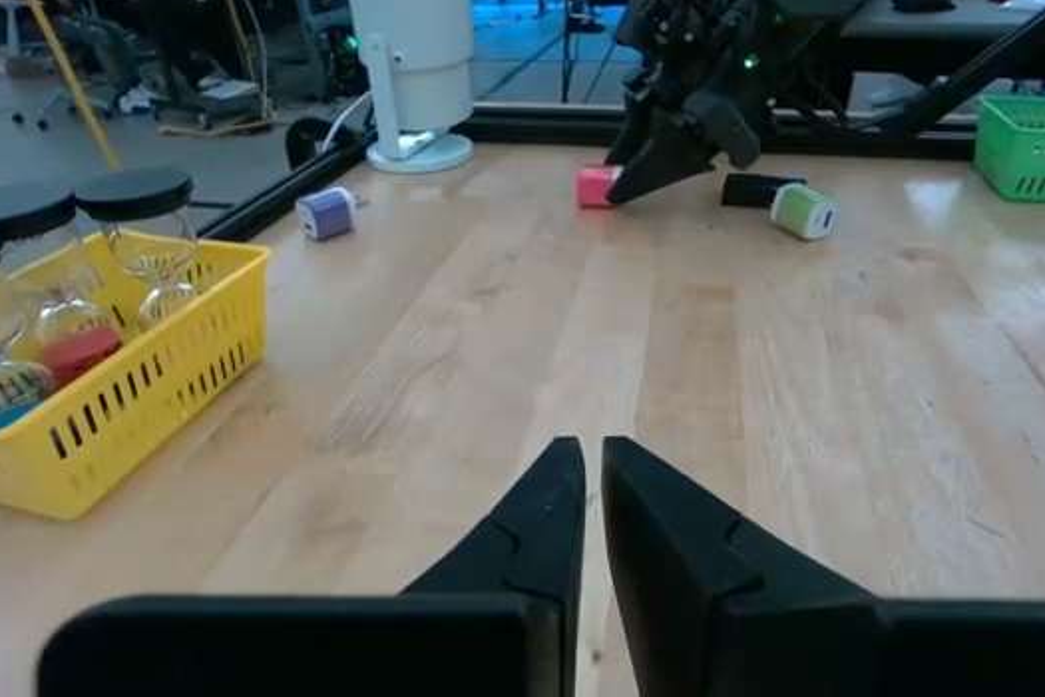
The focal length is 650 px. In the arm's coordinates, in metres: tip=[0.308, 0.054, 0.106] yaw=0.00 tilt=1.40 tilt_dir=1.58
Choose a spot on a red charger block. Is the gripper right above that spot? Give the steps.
Red charger block: pixel (80, 349)
Where the gripper would land: below the picture
Offset right in the picture ~ -0.222 m
Offset up in the picture ~ 0.171 m
Picture right, in the arm's axes = (cos(yaw), sin(yaw)) = (cos(0.00), sin(0.00)) = (1.000, 0.000)
Picture up, in the arm's axes = (-sin(yaw), cos(yaw)) = (0.000, 1.000)
Move = offset right * picture right + offset up * picture up = -0.222 * (1.000, 0.000) + 0.171 * (0.000, 1.000) = (-0.222, 0.171) m
Target = tip + move = (0.308, 0.054) + (-0.222, 0.171) = (0.086, 0.225) m
Distance to move = sqrt((-0.222)**2 + 0.171**2) = 0.280 m
Lined up (within 0.02 m)? 0.280 >= 0.02, so no
